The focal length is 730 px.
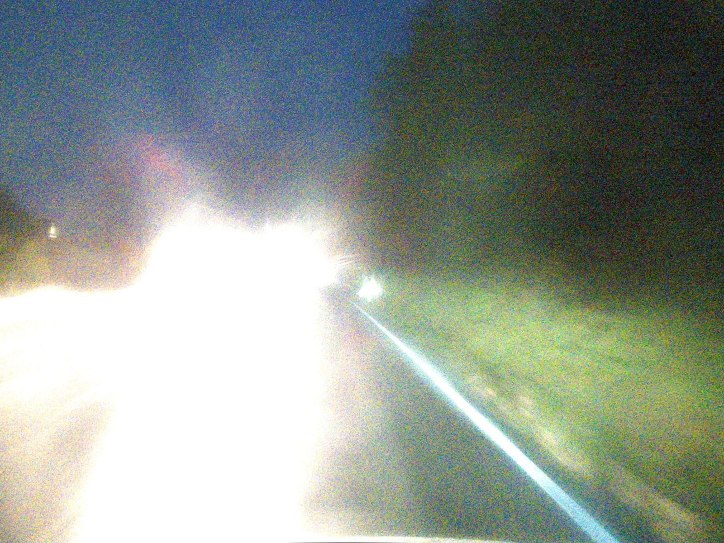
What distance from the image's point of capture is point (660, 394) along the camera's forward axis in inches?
303

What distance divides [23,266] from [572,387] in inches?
553

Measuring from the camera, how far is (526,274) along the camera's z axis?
18.4 meters

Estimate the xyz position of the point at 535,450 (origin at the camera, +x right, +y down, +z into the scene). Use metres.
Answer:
(1.51, 1.49, 6.39)

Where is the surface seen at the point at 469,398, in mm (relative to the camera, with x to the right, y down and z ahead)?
(1293, 1449, 8798)

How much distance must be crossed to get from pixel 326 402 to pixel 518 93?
13.1 m

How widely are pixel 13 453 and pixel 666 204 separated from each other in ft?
38.8

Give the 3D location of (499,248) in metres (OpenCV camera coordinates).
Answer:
(4.76, -0.77, 25.42)

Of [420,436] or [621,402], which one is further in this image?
[621,402]

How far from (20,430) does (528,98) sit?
15846 mm

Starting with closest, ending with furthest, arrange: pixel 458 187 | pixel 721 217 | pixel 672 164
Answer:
pixel 721 217, pixel 672 164, pixel 458 187

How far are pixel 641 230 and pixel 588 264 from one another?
1.45 meters

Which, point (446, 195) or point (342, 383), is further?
point (446, 195)

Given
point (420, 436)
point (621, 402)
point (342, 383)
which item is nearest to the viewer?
point (420, 436)

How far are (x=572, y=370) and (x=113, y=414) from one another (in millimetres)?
5936

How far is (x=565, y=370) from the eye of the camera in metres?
10.1

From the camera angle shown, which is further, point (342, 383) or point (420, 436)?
point (342, 383)

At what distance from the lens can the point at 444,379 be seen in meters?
10.3

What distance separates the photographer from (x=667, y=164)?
13.2 meters

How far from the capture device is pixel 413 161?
96.1 ft

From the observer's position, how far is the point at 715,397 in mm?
7017

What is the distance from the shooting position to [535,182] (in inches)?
740

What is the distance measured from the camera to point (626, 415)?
7.61 meters
